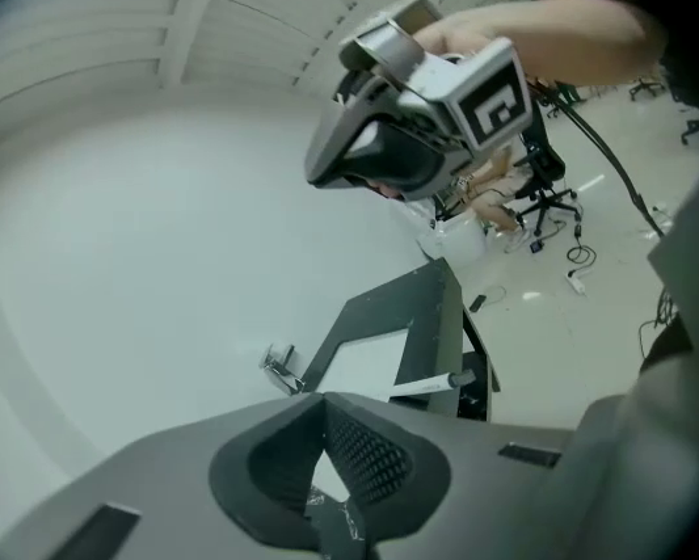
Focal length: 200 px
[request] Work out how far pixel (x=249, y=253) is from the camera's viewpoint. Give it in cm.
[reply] 81.2
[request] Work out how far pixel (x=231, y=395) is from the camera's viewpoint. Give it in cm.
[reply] 54.5
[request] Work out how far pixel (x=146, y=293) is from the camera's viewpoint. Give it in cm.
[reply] 46.6
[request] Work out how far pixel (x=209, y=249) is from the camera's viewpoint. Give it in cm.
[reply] 68.9
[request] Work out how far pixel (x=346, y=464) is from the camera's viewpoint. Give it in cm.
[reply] 7.7
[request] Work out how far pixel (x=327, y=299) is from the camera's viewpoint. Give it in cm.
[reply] 101.5
